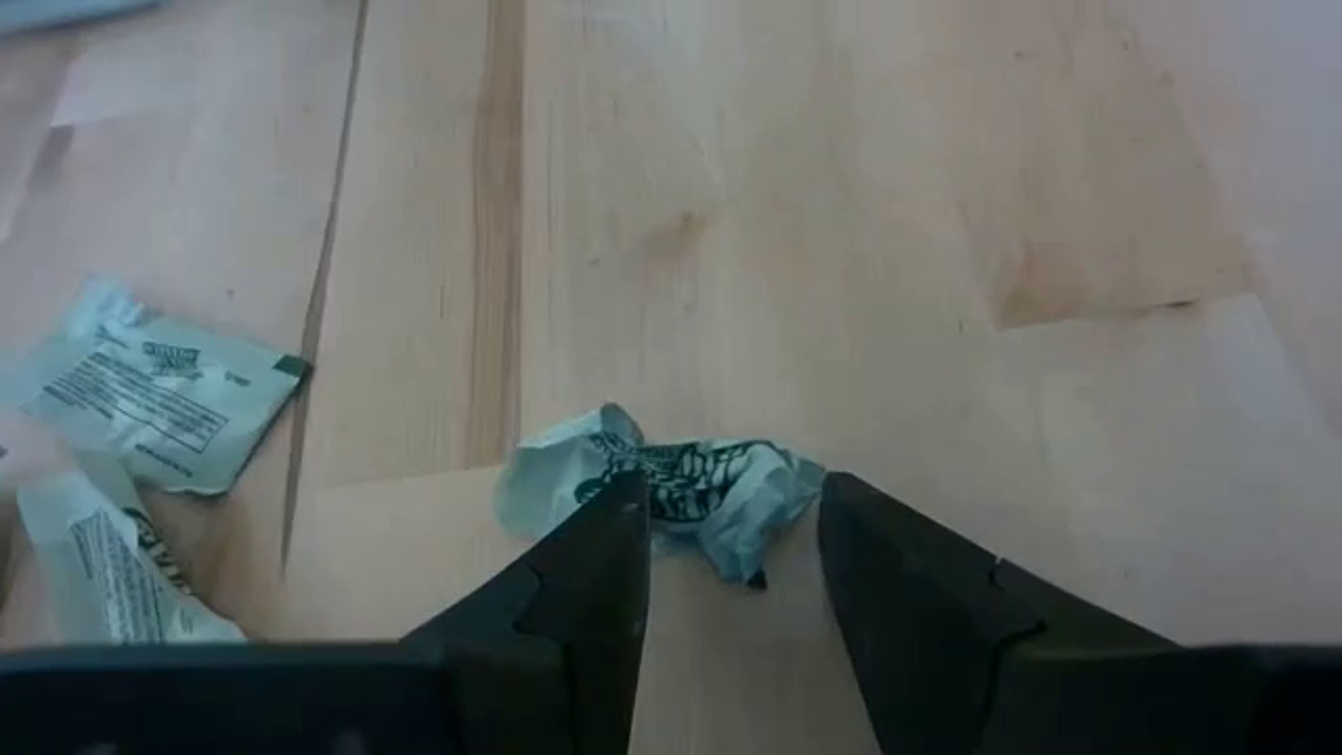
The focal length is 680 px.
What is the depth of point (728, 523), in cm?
10.5
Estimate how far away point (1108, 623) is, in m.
0.061
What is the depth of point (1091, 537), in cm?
10.3
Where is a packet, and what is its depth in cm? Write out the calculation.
Pixel: (156, 391)
Edge pixels: (117, 453), (181, 321)
Apparent span = √((181 - 117)² + (453 - 321)²) = 147 px
Real span ≈ 2.9 cm
Distance from the camera = focal length × real span / apparent span = 680 × 2.9 / 147 = 13.4 cm
